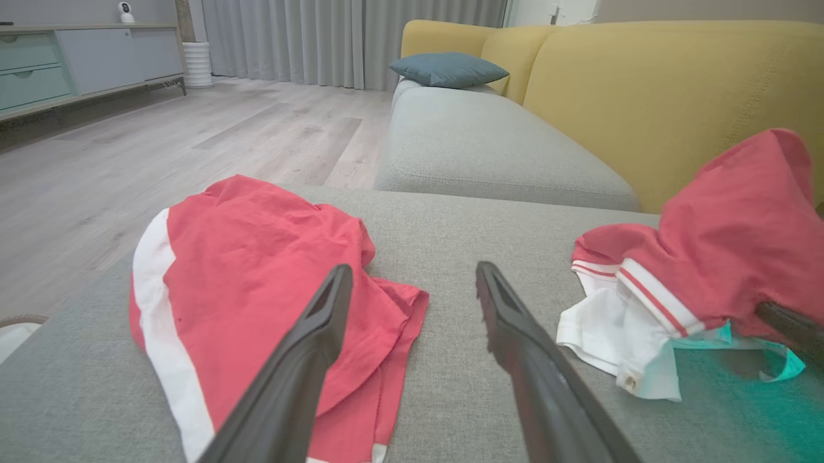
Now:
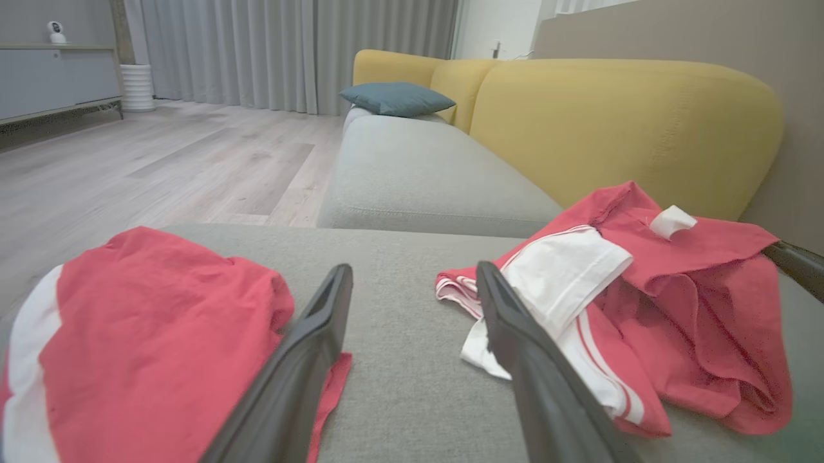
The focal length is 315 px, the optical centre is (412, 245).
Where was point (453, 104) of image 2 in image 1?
[506, 74]
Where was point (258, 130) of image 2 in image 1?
[308, 105]
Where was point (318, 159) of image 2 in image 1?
[366, 133]
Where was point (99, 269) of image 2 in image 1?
[202, 212]
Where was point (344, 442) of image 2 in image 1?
[427, 366]
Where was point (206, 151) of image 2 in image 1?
[261, 125]
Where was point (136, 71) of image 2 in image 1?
[197, 49]
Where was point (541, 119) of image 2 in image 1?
[605, 87]
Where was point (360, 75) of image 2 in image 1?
[409, 47]
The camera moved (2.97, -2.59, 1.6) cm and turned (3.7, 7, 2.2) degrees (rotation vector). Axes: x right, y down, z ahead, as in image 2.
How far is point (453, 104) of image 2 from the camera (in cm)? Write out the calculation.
Same point in image 1: (506, 74)
Lens distortion: small
Corrected for the turn = (506, 74) rotated by (-3.7, -7, -2.2) degrees = (457, 101)
Shift in x = 457 - 453 = 4 px, too small to triangulate
Estimated depth ~ 173.8 cm
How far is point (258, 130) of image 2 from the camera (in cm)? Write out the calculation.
Same point in image 1: (308, 105)
Lens distortion: small
Corrected for the turn = (308, 105) rotated by (-3.7, -7, -2.2) degrees = (262, 127)
Shift in x = 262 - 258 = 4 px, too small to triangulate
Estimated depth ~ 245.5 cm
